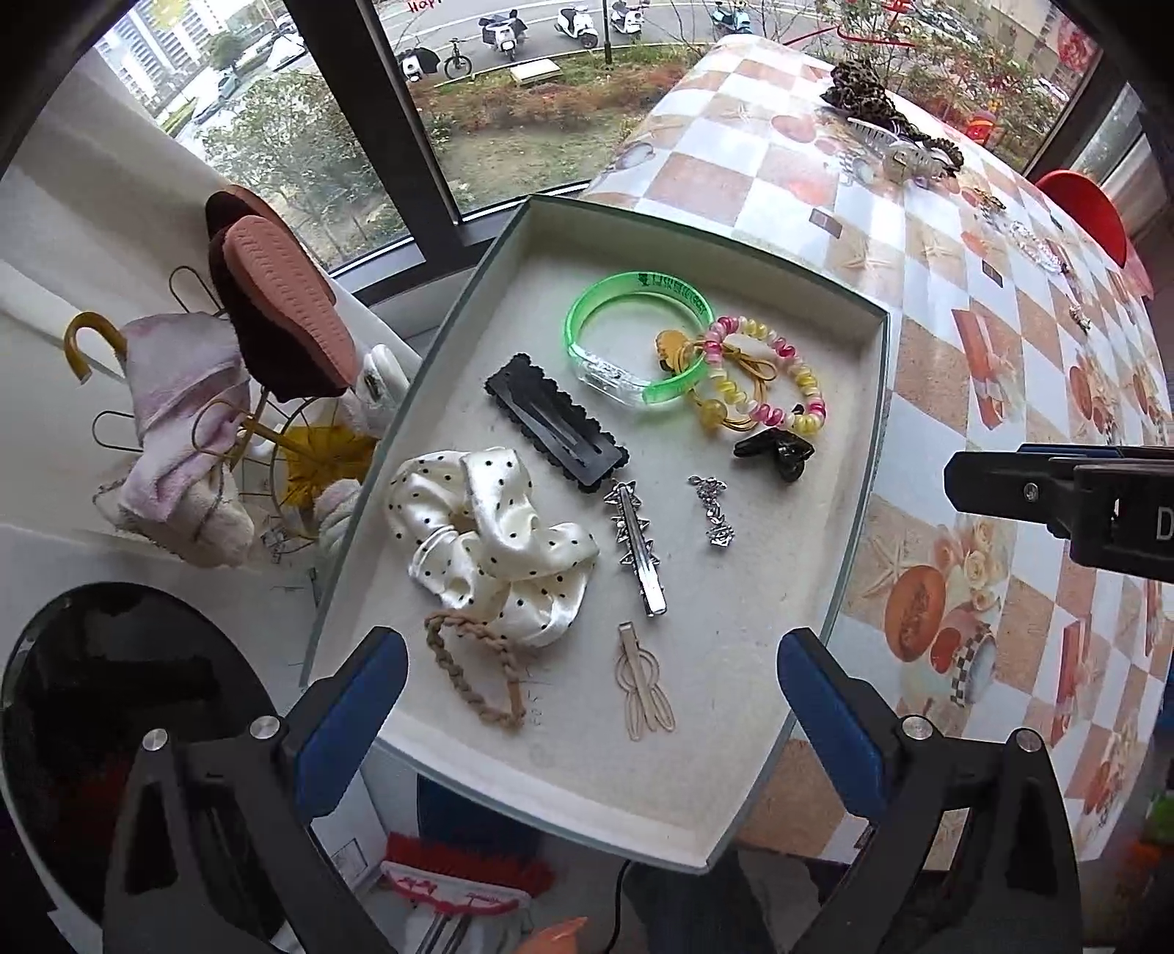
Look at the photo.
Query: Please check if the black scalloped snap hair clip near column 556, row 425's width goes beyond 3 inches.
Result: no
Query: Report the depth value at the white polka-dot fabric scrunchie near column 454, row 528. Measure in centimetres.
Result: 20 centimetres
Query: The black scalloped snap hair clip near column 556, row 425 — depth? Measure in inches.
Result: 8 inches
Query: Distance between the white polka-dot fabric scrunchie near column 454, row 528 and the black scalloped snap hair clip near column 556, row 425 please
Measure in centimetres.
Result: 7 centimetres
